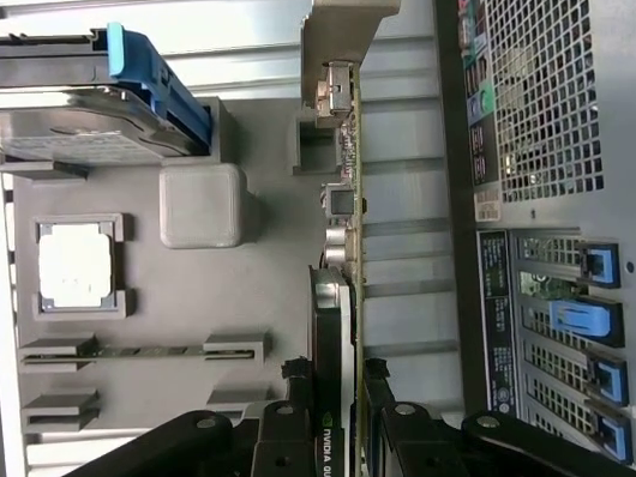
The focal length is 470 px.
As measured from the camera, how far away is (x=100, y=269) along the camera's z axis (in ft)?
0.936

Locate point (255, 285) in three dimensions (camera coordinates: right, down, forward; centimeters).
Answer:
(-4.1, 3.0, 30.4)

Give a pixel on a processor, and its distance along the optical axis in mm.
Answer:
(75,266), 285 mm

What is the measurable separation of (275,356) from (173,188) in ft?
0.566

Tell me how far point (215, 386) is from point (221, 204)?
181 mm

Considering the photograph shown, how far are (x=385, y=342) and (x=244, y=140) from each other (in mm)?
160

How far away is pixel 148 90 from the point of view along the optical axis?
0.545ft

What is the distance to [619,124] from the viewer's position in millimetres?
154

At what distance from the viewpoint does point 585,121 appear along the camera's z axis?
0.568 ft

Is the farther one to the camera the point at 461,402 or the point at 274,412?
the point at 461,402

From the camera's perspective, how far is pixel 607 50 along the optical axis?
0.511 ft

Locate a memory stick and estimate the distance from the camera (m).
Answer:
(133, 349), 0.295 m

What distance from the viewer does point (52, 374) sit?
301 millimetres

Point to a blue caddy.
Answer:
(60, 108)

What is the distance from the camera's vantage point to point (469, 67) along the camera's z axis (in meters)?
0.281

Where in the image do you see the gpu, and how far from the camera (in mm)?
(349, 191), 154 mm

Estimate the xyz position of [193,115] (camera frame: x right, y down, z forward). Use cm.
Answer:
(-6.1, -6.1, 23.1)

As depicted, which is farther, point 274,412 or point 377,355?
point 377,355

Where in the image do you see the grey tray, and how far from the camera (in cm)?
(276, 299), 30.5 cm

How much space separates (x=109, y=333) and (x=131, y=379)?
33 mm

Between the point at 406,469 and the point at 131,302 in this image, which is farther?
the point at 131,302

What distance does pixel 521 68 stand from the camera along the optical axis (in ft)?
0.717
